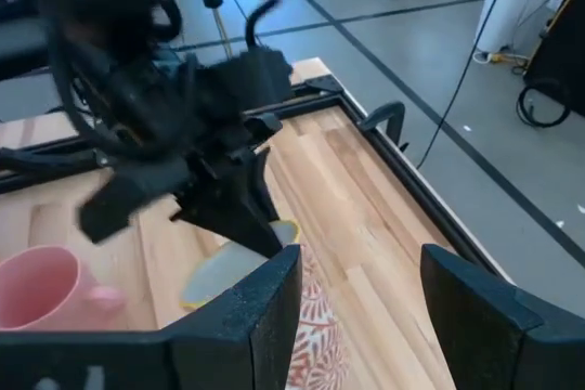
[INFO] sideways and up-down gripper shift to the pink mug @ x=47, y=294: left by 317mm; down by 173mm
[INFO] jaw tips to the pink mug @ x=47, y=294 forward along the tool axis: 217mm
